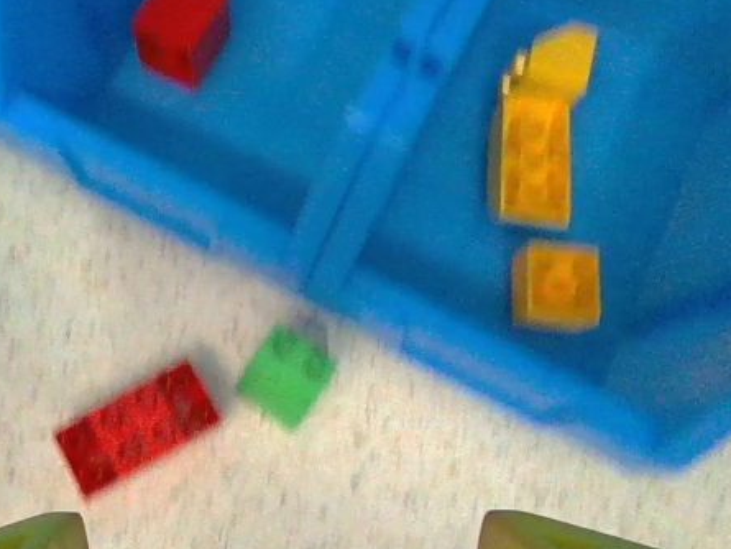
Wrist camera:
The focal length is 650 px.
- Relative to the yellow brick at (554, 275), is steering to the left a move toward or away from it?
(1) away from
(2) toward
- 1
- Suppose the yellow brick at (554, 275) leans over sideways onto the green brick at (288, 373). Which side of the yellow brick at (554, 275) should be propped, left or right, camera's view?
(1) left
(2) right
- 1
